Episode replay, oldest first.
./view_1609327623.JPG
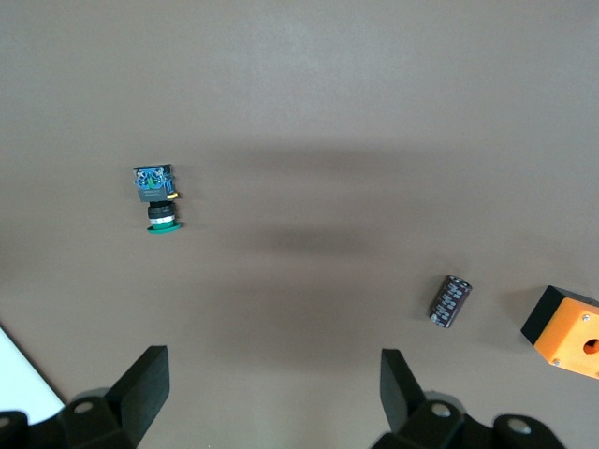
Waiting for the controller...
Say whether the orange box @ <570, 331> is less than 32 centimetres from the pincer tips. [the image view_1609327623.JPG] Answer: Nope.
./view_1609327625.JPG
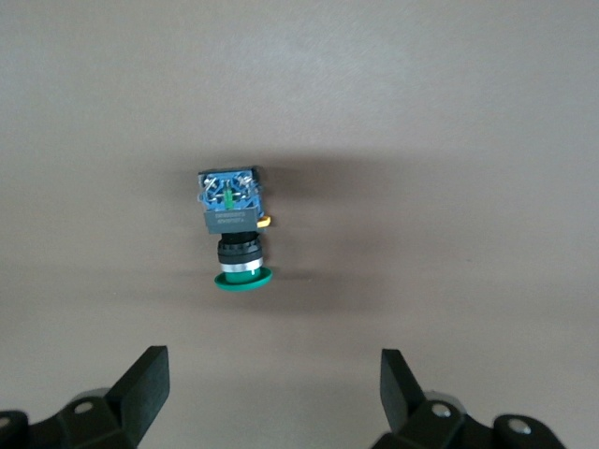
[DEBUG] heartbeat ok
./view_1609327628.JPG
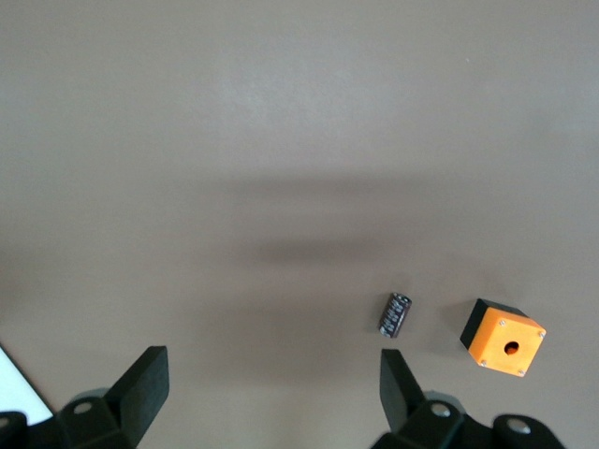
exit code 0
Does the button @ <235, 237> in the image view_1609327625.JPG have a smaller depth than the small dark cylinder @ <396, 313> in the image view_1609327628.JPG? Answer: Yep.
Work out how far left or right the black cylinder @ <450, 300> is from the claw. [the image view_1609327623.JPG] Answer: Right: 19.8 centimetres.
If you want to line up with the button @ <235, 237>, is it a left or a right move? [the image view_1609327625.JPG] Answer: Left.
